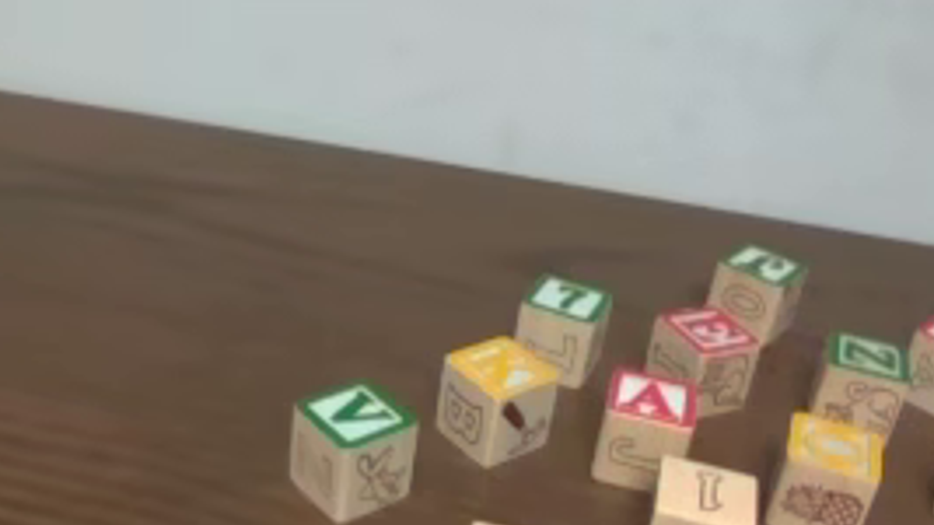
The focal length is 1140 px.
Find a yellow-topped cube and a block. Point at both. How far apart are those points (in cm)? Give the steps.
Yellow-topped cube: at (498, 393), depth ≈ 38.6 cm
Block: at (652, 421), depth ≈ 38.4 cm
Offset across the image ≈ 5.2 cm
Depth offset = 38.6 − 38.4 = 0.2 cm
Total distance = √(offset across the image² + depth offset²) = √(5.2² + 0.2²) = 5.2 cm
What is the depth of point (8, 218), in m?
0.53
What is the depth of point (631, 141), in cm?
60.3
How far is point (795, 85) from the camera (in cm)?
57.1
